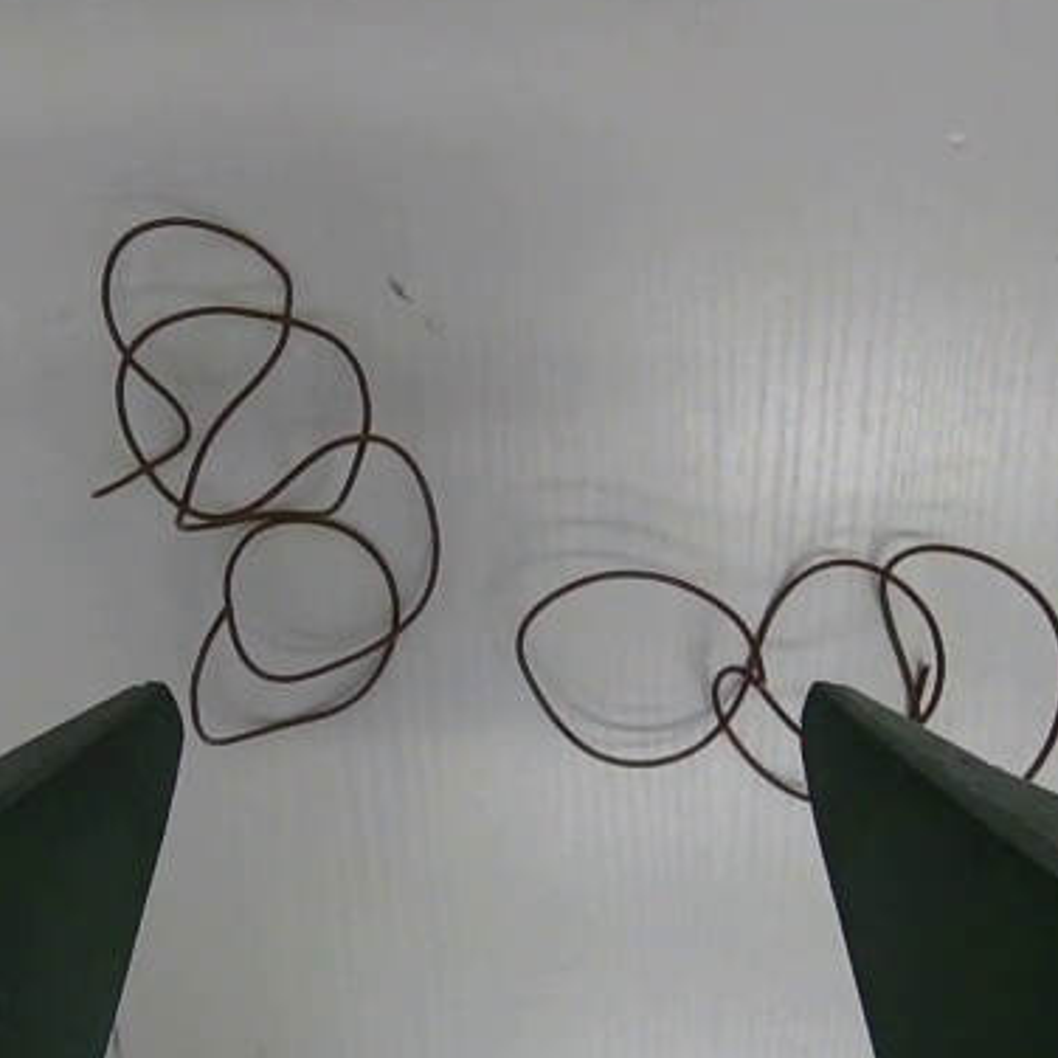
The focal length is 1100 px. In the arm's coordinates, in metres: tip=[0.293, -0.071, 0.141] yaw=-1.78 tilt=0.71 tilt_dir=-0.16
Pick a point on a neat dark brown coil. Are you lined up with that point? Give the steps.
Neat dark brown coil: at (263, 516)
Where the gripper would land, going straight down: (480, 578)
Gap right in the image ≈ -0.055 m
Gap up in the image ≈ 0.016 m
Image right, in the arm's axes = (cos(yaw), sin(yaw)) = (cos(-1.78), sin(-1.78)) = (-0.208, -0.978)
Image up, in the arm's axes = (-sin(yaw), cos(yaw)) = (0.978, -0.208)
Move = gap right · image right + gap up · image up = -0.055 · (-0.208, -0.978) + 0.016 · (0.978, -0.208) = (0.027, 0.050) m
Goal = tip + move = (0.293, -0.071) + (0.027, 0.050) = (0.320, -0.021) m
Length of the move = √(0.027² + 0.050²) = 0.057 m
Lined up (within 0.02 m)? 0.057 ≥ 0.02, so no
